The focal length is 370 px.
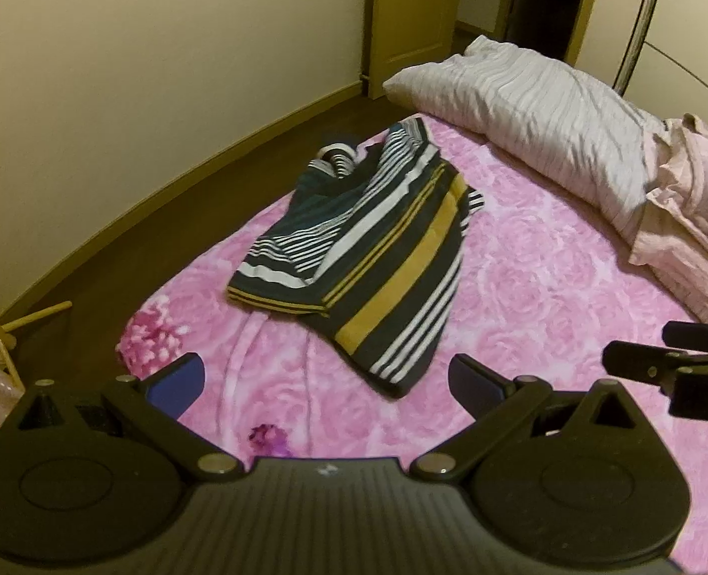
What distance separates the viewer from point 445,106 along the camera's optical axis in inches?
31.93

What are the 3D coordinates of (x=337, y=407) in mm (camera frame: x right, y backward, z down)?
(-20, -446, 149)

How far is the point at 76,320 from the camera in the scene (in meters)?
1.052

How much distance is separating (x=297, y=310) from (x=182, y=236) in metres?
1.009

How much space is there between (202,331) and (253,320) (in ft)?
0.234

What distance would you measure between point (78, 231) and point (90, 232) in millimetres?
51

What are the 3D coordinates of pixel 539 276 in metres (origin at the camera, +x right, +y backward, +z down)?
(0.330, -0.605, -0.020)

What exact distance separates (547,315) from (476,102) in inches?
20.12

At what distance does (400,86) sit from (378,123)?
903mm

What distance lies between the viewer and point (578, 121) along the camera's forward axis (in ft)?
2.179

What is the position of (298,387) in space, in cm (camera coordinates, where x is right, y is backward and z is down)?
(-6.9, -45.1, 12.5)

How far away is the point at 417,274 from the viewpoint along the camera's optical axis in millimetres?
526

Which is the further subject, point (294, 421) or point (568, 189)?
point (568, 189)

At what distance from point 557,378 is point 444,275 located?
0.248 m

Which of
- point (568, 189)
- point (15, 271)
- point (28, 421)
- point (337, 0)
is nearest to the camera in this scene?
point (28, 421)

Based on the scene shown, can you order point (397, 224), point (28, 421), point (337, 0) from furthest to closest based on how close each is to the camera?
point (337, 0) → point (397, 224) → point (28, 421)

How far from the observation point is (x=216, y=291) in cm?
50.0

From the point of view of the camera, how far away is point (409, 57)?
1.854 meters

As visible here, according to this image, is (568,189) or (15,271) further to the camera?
(15,271)

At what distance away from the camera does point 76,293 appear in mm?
1107

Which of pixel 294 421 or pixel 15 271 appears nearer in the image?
pixel 294 421

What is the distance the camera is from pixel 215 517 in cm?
4.9

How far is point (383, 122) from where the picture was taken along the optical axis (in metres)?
1.741
